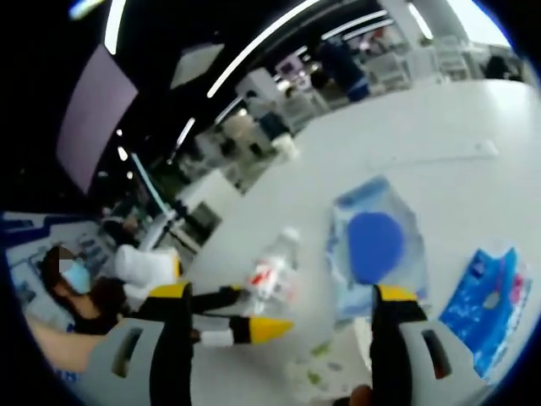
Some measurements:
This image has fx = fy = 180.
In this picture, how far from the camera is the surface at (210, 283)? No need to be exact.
approx. 37 centimeters

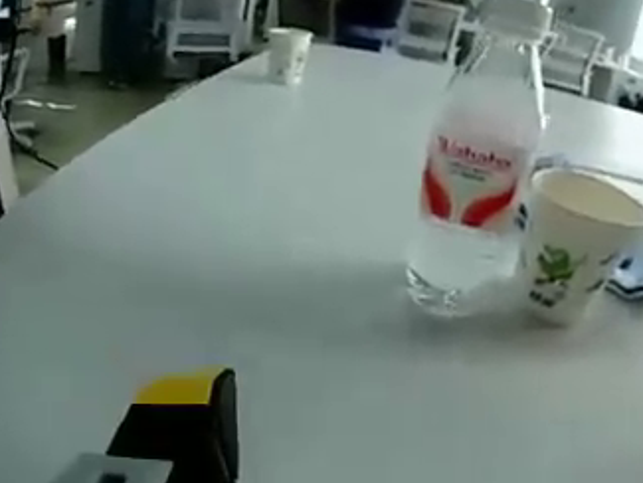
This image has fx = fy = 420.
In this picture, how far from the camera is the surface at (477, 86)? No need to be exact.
approx. 17 centimeters

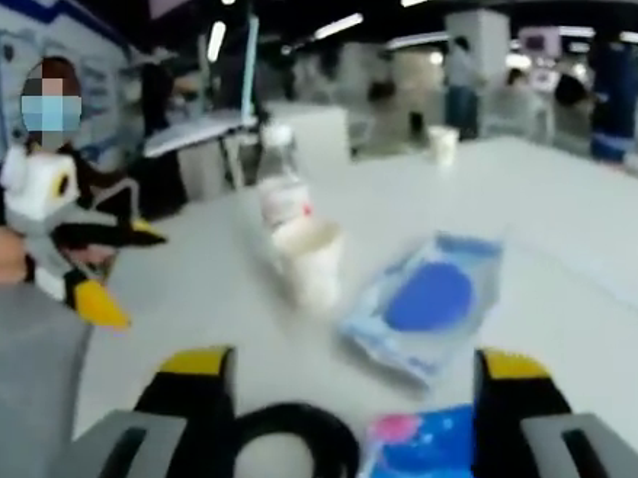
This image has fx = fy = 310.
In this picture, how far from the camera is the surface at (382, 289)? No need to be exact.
approx. 32 centimeters

